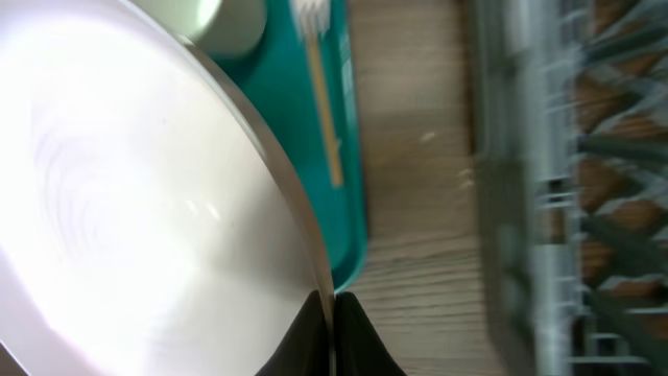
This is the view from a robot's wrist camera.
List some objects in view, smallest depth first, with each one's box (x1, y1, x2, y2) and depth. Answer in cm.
gray dish rack: [469, 0, 668, 376]; 23.4 cm
teal tray: [212, 0, 367, 291]; 25.7 cm

